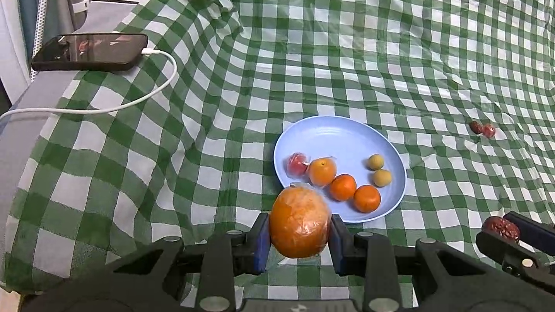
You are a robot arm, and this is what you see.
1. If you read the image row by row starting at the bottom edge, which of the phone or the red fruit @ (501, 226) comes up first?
the red fruit
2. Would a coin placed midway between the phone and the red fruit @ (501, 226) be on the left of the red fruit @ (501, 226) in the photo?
yes
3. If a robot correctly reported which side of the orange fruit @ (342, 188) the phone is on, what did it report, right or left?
left
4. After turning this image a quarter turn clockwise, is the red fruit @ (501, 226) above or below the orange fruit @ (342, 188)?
below
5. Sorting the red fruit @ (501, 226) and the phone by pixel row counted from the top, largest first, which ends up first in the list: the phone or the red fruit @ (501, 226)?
the red fruit
